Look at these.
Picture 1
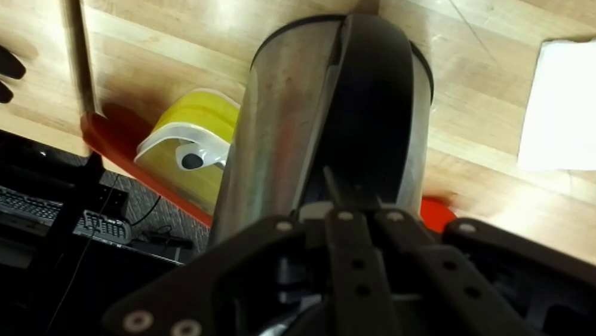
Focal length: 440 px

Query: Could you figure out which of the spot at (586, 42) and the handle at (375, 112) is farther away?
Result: spot at (586, 42)
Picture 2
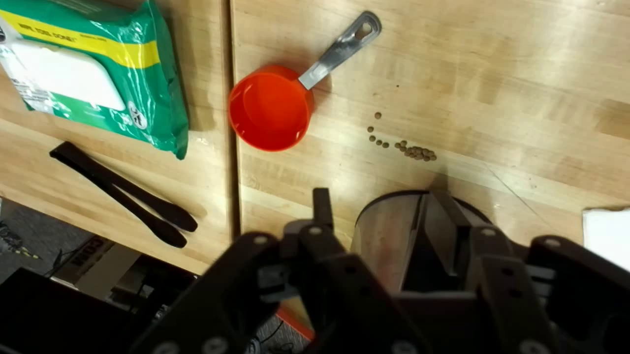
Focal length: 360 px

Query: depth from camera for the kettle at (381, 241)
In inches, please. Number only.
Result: 13.3
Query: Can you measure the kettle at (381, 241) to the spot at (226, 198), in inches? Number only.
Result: 9.5
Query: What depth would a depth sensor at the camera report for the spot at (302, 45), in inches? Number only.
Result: 12.1
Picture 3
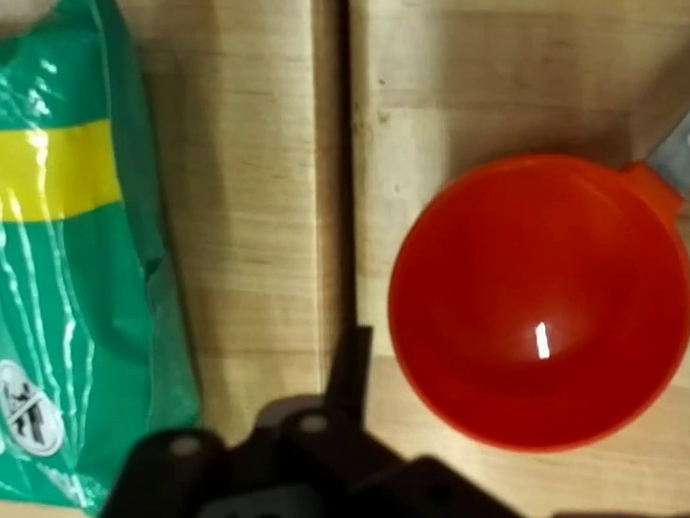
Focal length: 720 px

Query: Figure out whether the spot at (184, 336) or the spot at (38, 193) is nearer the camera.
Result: spot at (38, 193)
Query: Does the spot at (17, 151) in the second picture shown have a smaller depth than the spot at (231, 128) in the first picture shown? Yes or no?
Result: No
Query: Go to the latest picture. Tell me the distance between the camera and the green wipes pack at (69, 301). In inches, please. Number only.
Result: 8.1
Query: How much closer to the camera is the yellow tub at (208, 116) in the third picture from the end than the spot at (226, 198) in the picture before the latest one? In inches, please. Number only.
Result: 3.1
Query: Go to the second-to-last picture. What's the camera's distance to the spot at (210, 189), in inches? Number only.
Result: 19.2
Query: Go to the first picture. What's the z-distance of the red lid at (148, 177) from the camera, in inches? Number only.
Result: 18.0
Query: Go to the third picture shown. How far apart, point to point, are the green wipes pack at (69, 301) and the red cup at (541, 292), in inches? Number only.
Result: 5.0
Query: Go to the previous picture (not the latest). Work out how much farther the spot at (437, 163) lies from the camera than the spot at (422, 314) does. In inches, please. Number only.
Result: 9.8
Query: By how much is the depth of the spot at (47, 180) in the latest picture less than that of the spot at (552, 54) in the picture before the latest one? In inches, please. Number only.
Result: 2.5
